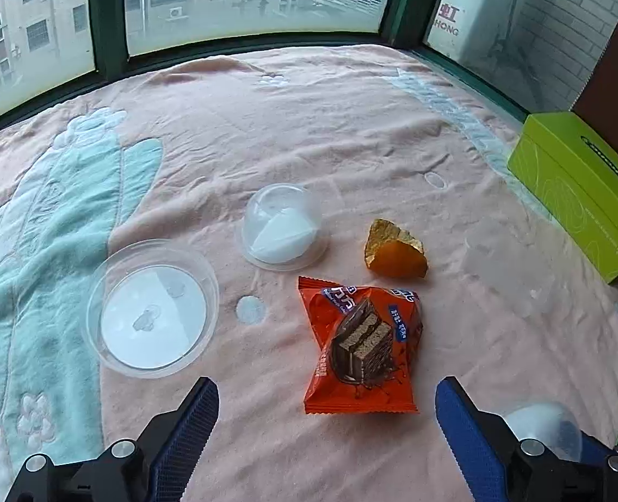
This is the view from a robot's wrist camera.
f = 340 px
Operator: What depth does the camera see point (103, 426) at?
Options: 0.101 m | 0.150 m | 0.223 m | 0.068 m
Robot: 0.150 m
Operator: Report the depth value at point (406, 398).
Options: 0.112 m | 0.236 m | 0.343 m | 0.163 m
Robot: 0.163 m
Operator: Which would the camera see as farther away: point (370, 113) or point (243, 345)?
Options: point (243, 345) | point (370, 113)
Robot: point (370, 113)
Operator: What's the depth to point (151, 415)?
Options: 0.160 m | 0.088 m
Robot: 0.160 m
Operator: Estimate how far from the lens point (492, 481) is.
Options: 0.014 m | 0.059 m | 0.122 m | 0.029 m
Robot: 0.059 m
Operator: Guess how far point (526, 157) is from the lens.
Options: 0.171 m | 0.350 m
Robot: 0.350 m
